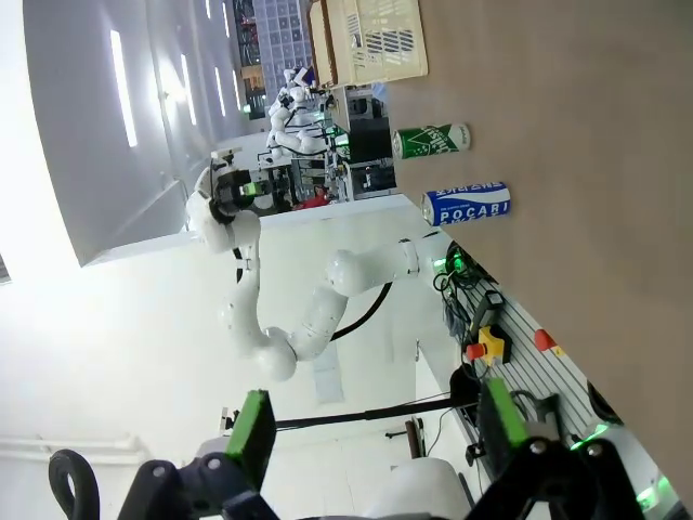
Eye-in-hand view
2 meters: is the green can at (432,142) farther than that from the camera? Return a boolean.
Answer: False
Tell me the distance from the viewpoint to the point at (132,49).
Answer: It's about 2.68 meters away.
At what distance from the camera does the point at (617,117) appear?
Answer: It's roughly 0.29 meters from the lens.
